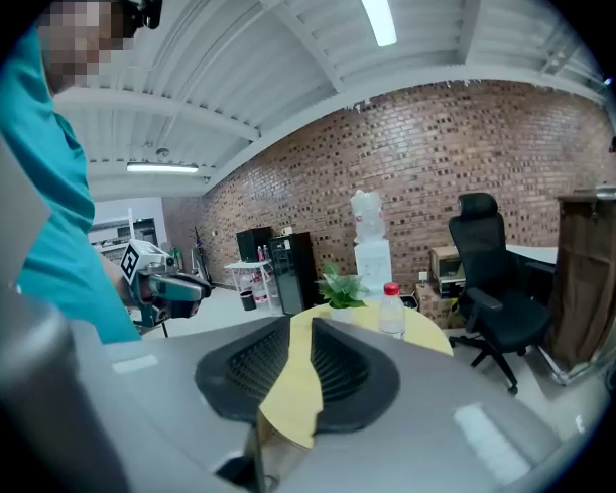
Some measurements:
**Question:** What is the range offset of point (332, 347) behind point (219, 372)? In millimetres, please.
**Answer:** 36

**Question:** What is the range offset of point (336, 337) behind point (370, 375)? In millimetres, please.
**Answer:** 28

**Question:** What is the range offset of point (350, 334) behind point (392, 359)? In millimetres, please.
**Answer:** 25

